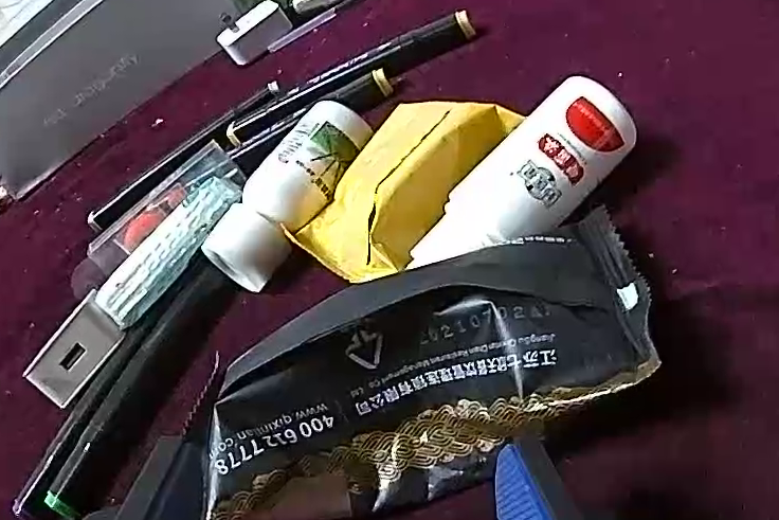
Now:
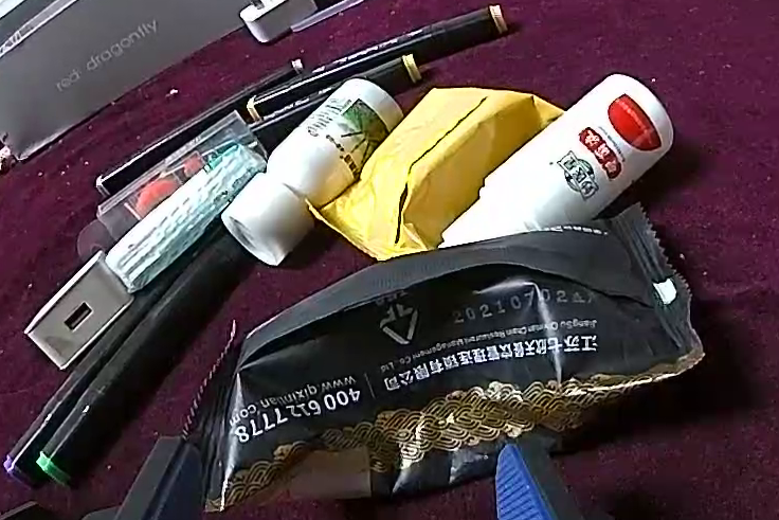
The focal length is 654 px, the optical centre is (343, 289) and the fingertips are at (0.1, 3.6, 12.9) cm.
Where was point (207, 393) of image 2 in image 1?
[195, 423]
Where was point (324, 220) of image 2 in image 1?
[300, 244]
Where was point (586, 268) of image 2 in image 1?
[547, 279]
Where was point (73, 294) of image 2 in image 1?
[67, 335]
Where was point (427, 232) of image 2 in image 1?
[396, 251]
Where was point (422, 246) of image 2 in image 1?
[392, 267]
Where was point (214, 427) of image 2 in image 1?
[200, 454]
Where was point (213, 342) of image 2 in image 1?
[202, 372]
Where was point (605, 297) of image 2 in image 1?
[564, 308]
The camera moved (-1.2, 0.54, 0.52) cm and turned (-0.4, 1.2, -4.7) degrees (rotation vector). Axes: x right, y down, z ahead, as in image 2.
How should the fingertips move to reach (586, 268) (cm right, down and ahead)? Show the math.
Match in image 1: (547, 279)
Lens distortion: too large to triangulate
Depth ~ 14.3 cm
Right of the camera ~ 5.6 cm
Down from the camera ~ -0.5 cm
From the fingertips = (right, down, depth) - fingertips = (5.6, -0.5, 14.3) - (0.1, 3.6, 12.9) = (5.5, -4.1, 1.4) cm
Is that point where the fingertips would close? no
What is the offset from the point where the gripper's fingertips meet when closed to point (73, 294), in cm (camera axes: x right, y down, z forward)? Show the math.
Match in image 1: (67, 335)
Lens distortion: too large to triangulate
Depth ~ 24.9 cm
Right of the camera ~ -10.9 cm
Down from the camera ~ 0.2 cm
From the fingertips = (right, down, depth) - fingertips = (-10.9, 0.2, 24.9) - (0.1, 3.6, 12.9) = (-11.0, -3.4, 12.0) cm
Is that point where the fingertips would close? no
